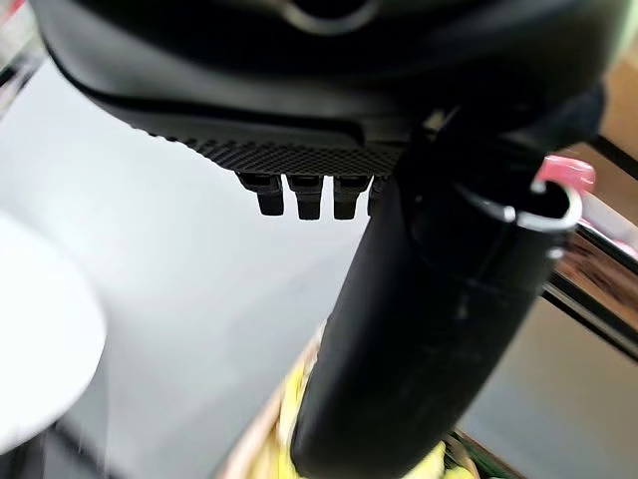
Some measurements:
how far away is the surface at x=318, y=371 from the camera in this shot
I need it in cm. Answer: 8.2 centimetres
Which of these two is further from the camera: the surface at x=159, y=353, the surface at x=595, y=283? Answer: The surface at x=159, y=353
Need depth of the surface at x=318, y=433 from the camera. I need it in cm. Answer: 8.4 centimetres
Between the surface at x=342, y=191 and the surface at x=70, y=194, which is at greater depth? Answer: The surface at x=70, y=194
